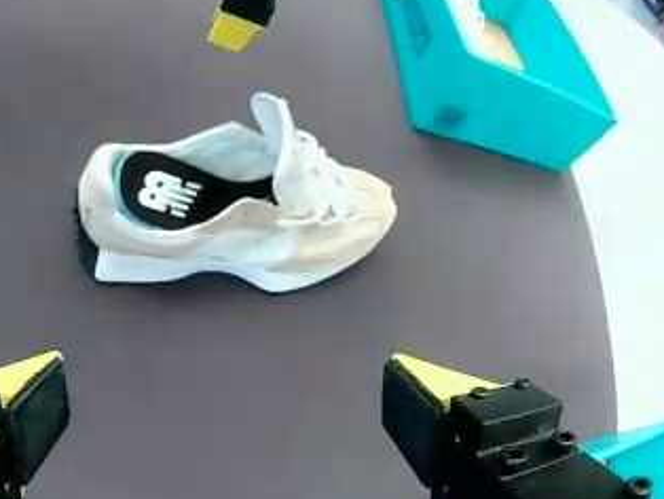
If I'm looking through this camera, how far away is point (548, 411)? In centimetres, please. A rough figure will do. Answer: 8
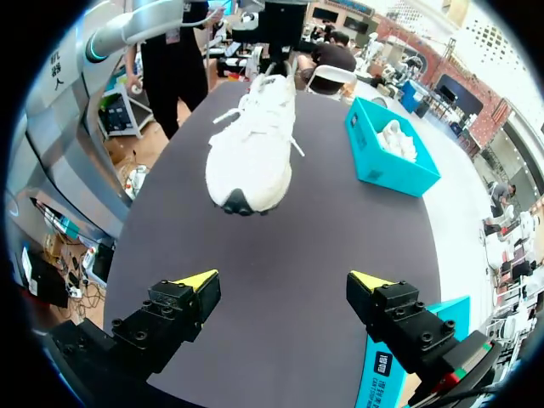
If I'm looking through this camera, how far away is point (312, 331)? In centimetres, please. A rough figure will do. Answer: 31
